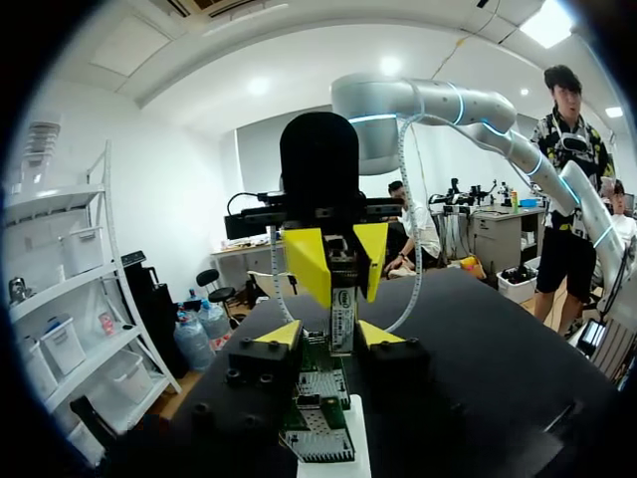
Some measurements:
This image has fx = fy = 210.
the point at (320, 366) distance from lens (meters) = 0.19
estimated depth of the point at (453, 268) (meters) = 0.61
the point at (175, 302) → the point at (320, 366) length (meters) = 2.17
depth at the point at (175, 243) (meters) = 1.81
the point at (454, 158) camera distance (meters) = 2.66
